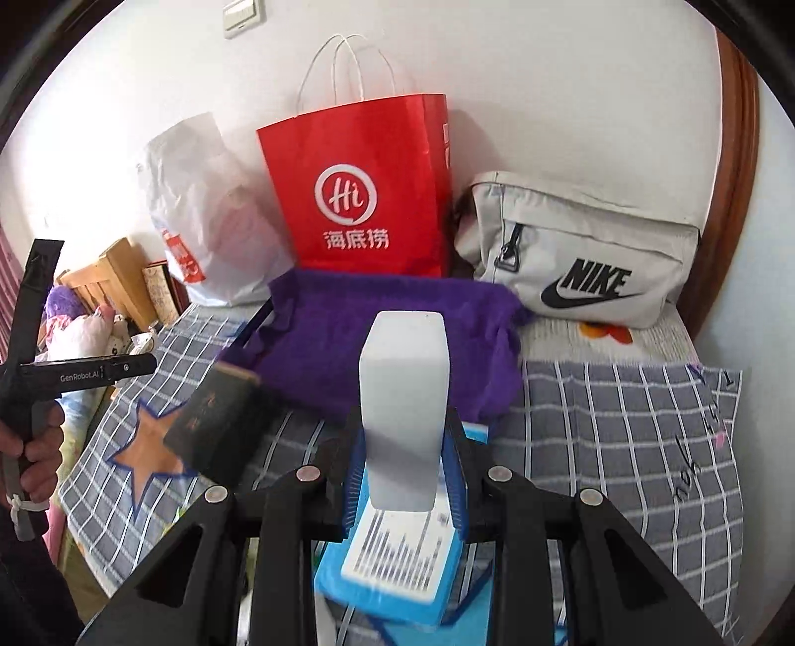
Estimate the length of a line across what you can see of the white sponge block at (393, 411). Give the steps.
Actual size ≈ 2.9 cm
Endpoints: (361, 411), (445, 411)
Size in the image = 445 - 361 = 84 px
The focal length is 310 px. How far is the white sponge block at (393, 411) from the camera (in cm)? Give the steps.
Distance from the camera = focal length × actual size / size in the image = 310 × 2.9 / 84 = 10.7 cm
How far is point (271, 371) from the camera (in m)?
0.361
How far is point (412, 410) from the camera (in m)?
0.103
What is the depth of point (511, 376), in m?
0.286
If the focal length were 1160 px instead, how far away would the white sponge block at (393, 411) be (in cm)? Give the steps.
Distance from the camera = focal length × actual size / size in the image = 1160 × 2.9 / 84 = 40.0 cm
